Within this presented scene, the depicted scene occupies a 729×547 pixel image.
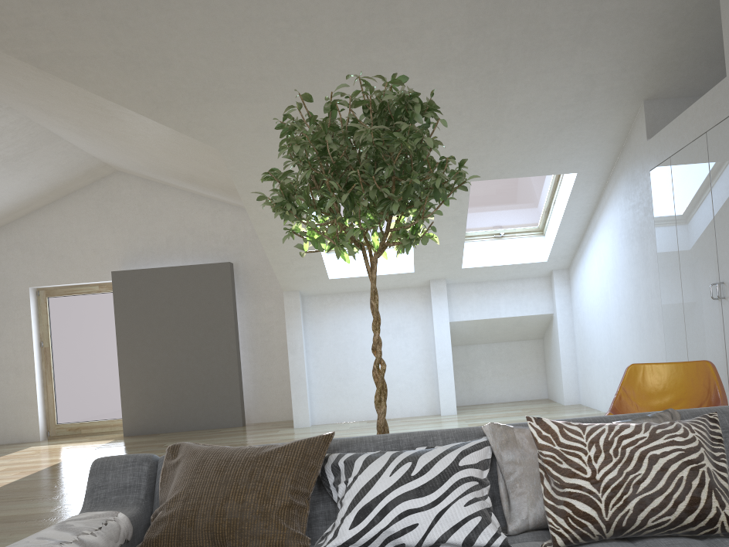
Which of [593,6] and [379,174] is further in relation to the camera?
[593,6]

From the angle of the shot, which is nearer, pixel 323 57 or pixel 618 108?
pixel 323 57

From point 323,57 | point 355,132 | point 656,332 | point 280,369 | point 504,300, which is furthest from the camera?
point 280,369

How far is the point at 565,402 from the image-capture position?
27.5 ft

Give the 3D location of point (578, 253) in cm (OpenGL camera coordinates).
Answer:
(255, 24, -805)

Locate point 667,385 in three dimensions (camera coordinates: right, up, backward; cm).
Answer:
(189, -69, -411)

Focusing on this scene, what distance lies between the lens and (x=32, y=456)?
8115mm

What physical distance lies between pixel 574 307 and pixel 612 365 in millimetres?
1467

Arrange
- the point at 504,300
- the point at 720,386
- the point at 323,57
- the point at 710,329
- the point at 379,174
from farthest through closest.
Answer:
the point at 504,300 → the point at 323,57 → the point at 710,329 → the point at 720,386 → the point at 379,174

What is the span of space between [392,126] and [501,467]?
126 centimetres

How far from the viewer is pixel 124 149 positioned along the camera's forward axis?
7866 millimetres

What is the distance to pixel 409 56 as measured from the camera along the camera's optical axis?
527 cm

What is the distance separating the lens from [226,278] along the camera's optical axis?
950 centimetres

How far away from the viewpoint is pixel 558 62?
5.38m

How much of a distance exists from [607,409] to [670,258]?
250 cm

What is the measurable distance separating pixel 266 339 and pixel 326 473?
25.3 feet

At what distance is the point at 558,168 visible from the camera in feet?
21.7

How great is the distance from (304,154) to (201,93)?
124 inches

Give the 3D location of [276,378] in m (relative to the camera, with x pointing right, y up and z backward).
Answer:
(-1.23, -1.47, -9.64)

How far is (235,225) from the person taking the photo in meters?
9.88

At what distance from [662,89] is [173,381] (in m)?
6.96

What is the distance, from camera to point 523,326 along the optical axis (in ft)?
29.5

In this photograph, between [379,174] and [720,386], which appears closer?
[379,174]
